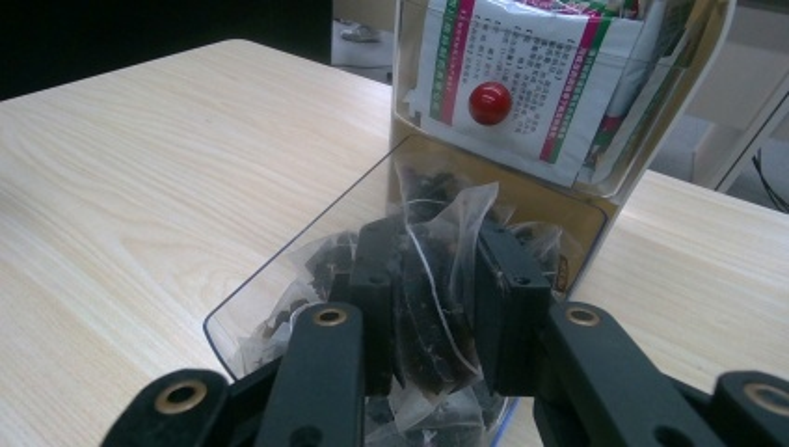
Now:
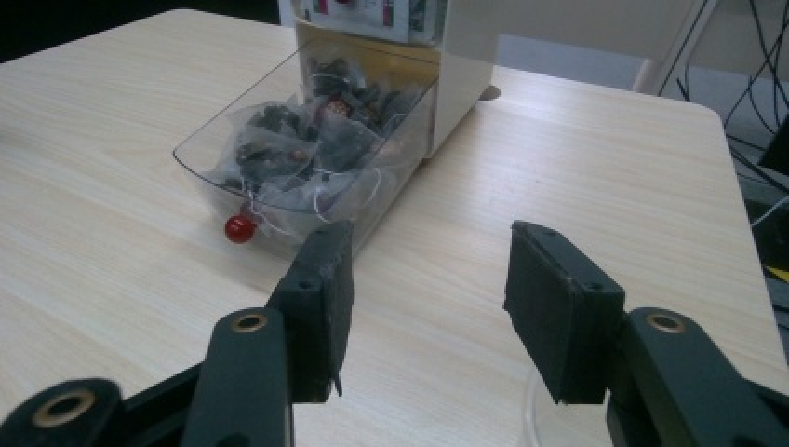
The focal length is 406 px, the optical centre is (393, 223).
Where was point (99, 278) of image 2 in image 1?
out of view
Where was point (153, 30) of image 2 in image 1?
[204, 64]
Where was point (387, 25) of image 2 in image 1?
[546, 160]
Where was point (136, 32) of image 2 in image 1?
[185, 65]
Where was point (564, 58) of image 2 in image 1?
hidden
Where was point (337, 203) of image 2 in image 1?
out of view
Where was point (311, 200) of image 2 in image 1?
out of view
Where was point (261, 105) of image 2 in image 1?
[335, 235]
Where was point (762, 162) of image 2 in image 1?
out of view
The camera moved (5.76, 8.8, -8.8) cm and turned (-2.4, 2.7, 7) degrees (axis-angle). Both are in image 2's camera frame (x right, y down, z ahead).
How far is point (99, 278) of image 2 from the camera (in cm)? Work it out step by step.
In image 1: out of view, so can't triangulate
Depth by eye ≈ 25.6 cm
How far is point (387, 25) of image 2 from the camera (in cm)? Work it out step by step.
In image 1: (546, 160)
Lens distortion: small
With the camera's turn undone = (546, 160) rotated by (2.4, -2.7, -7) degrees = (516, 127)
Parallax in x = 516 - 387 = 129 px
Pixels from centre = 516 - 393 = 123 px
Depth = (focal length · move right - pixels from centre · move ahead) / parallax = (406 · 5.76 - 123 · (-8.8)) / 129 = (2338.56 - (-1082.4)) / 129 = 3420.96 / 129 = 26.5 cm
